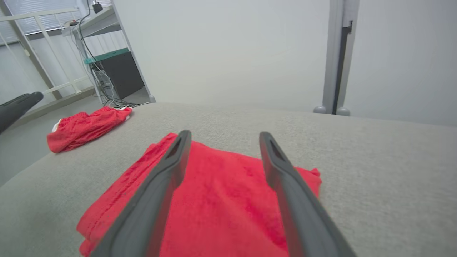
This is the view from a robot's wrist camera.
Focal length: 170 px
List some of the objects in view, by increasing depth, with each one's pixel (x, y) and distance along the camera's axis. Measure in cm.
1. red cloth: [224, 204]; 16.0 cm
2. grey desk: [389, 187]; 17.7 cm
3. red cloth: [74, 131]; 38.7 cm
4. white partition panel: [271, 54]; 59.1 cm
5. grey desk: [106, 21]; 118.8 cm

